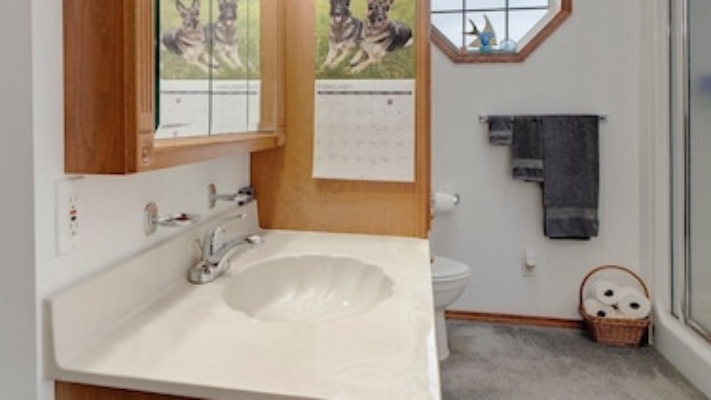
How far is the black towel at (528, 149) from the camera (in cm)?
282.2
